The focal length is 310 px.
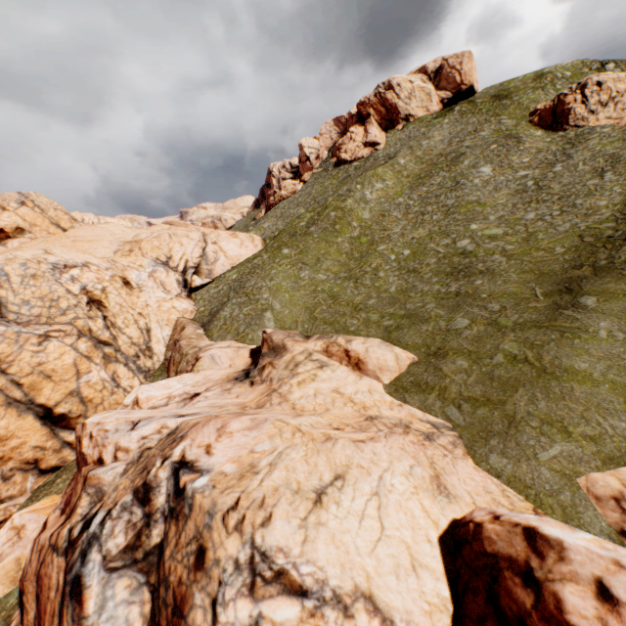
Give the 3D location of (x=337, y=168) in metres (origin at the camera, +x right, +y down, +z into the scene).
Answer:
(5.88, -33.99, 73.75)

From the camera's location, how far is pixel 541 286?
2047 centimetres

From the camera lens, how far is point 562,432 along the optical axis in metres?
12.2

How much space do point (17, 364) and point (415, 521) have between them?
85.6 ft

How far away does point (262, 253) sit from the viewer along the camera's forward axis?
41375mm

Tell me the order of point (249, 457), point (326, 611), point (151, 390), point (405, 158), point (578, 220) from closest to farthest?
1. point (326, 611)
2. point (249, 457)
3. point (151, 390)
4. point (578, 220)
5. point (405, 158)

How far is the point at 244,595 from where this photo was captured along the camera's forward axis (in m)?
7.19

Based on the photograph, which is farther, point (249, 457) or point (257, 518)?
point (249, 457)

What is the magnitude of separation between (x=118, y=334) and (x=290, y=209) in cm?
4899

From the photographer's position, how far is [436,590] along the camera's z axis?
7.48 meters

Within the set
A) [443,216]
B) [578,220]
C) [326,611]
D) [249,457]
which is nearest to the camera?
[326,611]

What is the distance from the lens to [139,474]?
10641 millimetres

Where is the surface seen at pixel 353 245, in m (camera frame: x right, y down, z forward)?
(4.96, -8.19, 38.25)

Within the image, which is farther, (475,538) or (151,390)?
(151,390)

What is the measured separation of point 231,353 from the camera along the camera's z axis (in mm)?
25078

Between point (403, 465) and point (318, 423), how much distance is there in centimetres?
361

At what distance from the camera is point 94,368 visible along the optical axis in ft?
80.2

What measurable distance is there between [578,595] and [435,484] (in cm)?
442

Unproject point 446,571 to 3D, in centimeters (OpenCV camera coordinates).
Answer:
(334, 646, 782)

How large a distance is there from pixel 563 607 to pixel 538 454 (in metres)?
7.36

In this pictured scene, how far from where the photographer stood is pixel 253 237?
4884 centimetres

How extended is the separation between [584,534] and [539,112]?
2413 inches

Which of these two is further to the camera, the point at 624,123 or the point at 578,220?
the point at 624,123
